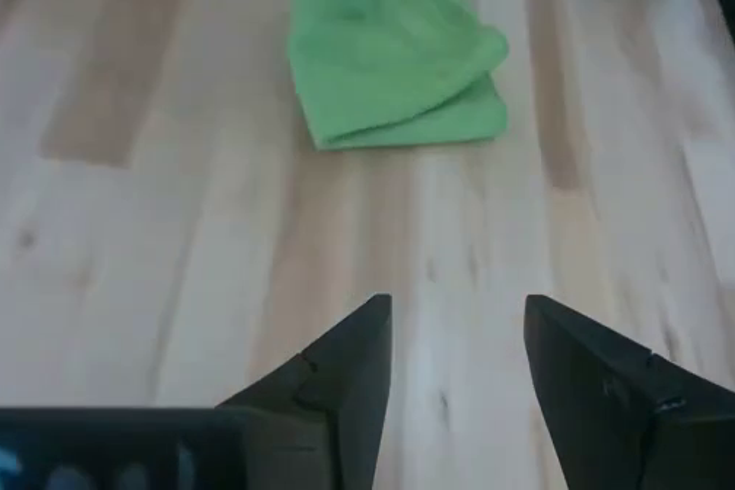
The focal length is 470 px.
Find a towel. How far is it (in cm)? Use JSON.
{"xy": [391, 56], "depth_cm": 32.1}
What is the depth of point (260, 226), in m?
0.273
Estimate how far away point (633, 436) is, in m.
0.063
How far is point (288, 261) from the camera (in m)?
0.268
